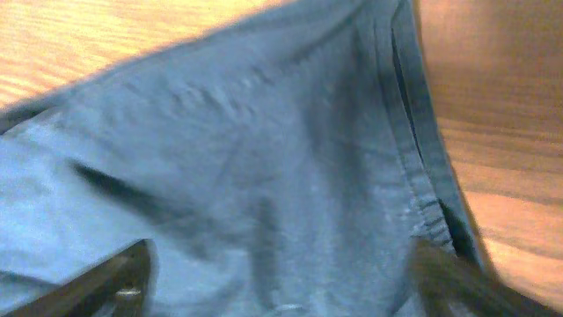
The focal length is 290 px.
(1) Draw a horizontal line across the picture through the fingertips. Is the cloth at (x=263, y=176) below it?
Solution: no
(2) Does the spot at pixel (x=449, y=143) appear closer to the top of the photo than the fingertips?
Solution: yes
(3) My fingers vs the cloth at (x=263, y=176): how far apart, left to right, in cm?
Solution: left by 1.2 centimeters
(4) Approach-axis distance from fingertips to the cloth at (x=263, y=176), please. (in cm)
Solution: 11.3 centimeters
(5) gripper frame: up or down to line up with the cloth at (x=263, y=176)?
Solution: down
